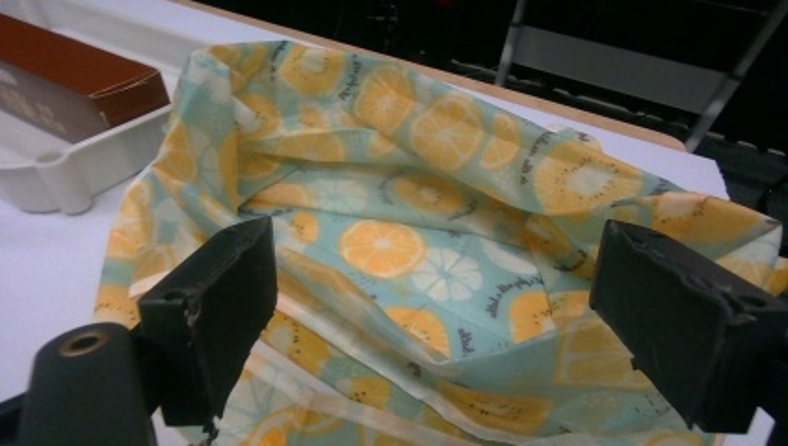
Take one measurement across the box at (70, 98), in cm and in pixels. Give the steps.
True span ~ 6.5 cm
Opposite edges: (58, 134), (89, 46)
Span in the image = sqrt((89 - 58)**2 + (134 - 46)**2) = 93 px
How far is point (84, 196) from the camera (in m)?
0.241
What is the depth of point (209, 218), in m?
0.161
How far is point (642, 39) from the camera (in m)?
1.520
